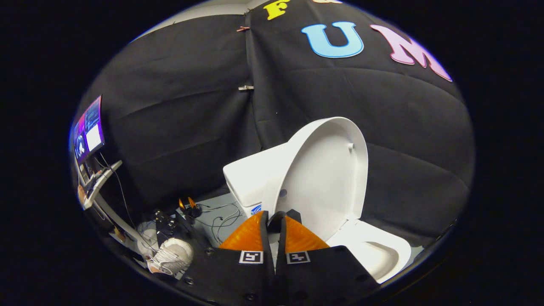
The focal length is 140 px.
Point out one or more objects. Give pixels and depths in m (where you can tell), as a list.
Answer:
- white cistern [248, 176]: 0.245 m
- white plastic toilet lid [325, 178]

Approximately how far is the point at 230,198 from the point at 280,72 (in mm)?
1183

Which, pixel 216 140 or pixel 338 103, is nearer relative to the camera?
pixel 338 103

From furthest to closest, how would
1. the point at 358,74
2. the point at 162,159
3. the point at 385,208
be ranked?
the point at 162,159 → the point at 385,208 → the point at 358,74

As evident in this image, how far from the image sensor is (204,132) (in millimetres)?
877

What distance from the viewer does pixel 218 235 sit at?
745 mm

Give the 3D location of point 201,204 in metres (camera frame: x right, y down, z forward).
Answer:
(-0.652, 0.466, 1.044)

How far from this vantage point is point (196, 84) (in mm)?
712

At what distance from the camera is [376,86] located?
1.283ft

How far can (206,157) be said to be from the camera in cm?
94.0

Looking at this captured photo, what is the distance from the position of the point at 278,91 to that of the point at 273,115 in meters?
0.235

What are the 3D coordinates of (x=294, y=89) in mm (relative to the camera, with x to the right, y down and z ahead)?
(122, -515, 797)

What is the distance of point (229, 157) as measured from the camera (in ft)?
3.490

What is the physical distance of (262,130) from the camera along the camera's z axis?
1137mm

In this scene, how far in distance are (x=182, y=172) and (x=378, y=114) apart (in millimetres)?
1244

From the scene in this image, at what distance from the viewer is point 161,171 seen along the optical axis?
0.751 metres

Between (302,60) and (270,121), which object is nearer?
(302,60)

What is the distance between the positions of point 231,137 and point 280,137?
400 millimetres
